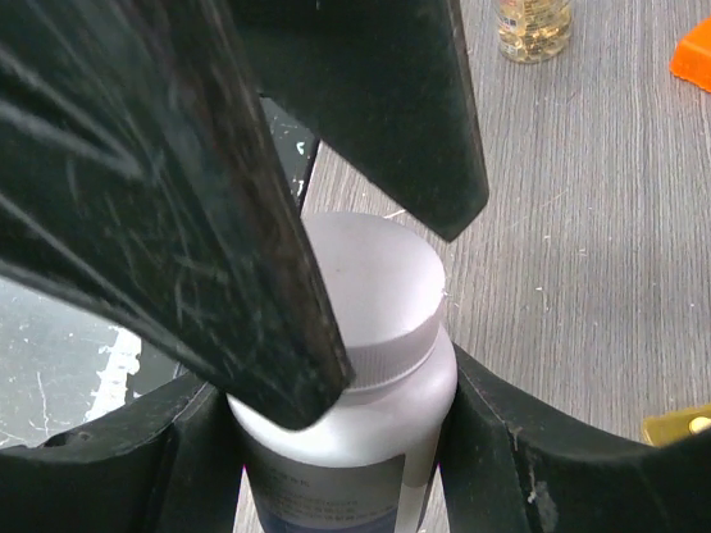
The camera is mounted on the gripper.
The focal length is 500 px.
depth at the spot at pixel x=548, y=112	35 cm.
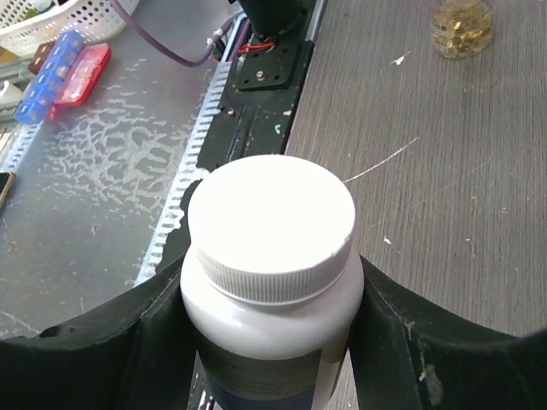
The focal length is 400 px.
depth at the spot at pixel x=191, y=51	55 cm.
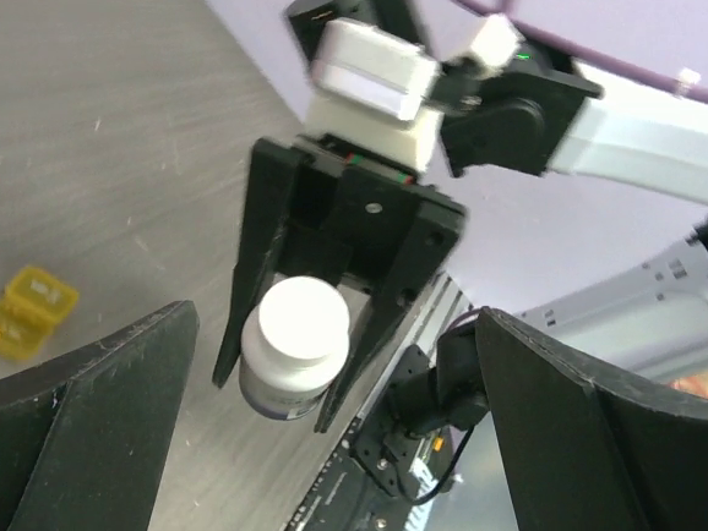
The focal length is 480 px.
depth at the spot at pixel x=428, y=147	22 cm.
